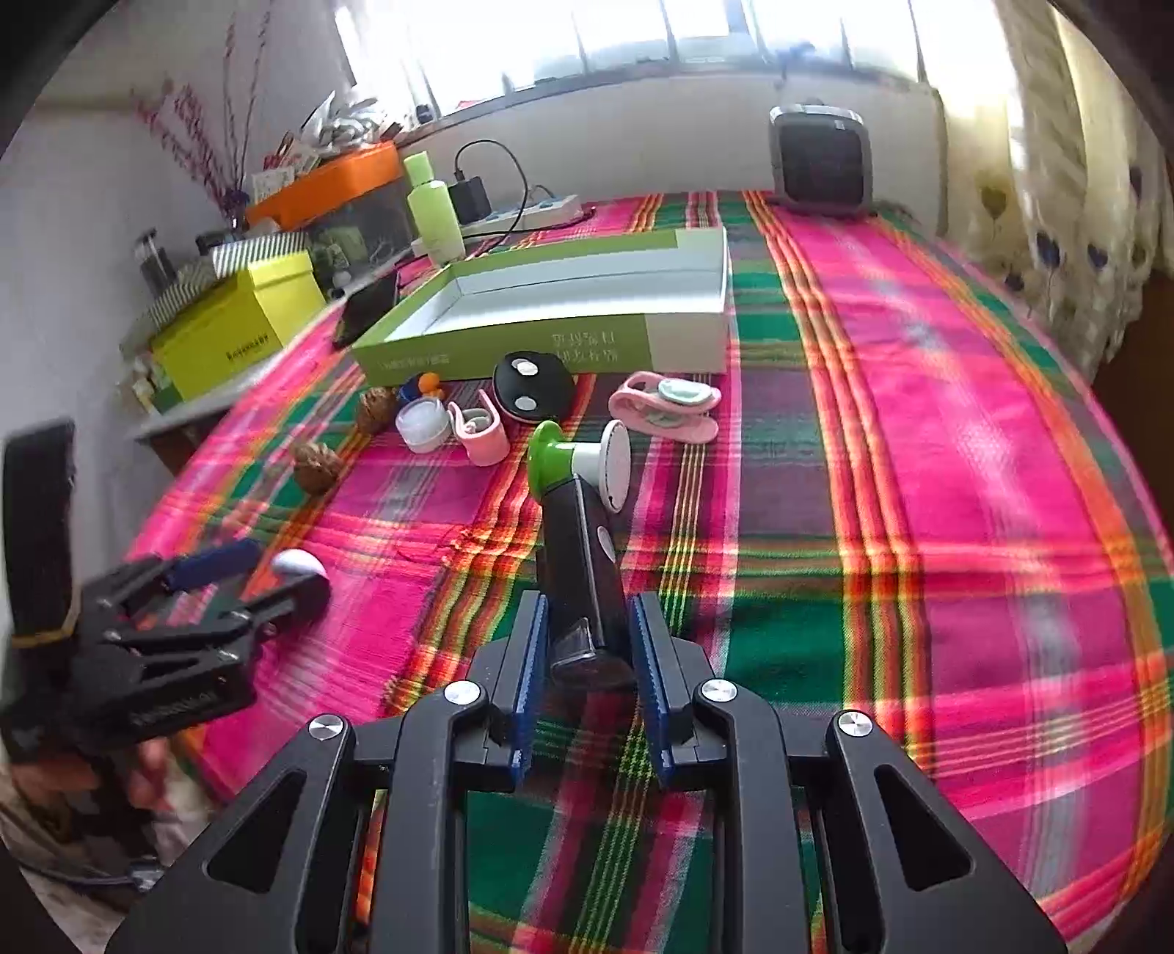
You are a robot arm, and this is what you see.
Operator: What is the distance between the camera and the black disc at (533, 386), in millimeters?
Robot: Approximately 219 mm.
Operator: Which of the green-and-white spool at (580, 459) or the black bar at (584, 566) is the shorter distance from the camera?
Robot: The black bar.
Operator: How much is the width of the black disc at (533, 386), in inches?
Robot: Approximately 1.7 in.
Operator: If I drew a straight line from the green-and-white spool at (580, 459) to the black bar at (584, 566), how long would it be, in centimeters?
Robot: Approximately 4.7 cm.
